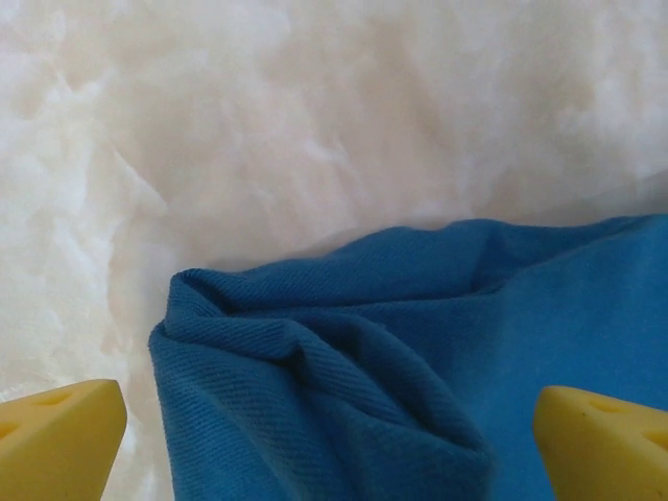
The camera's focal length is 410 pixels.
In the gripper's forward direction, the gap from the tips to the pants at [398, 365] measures 2 cm.
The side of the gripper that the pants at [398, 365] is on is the right.
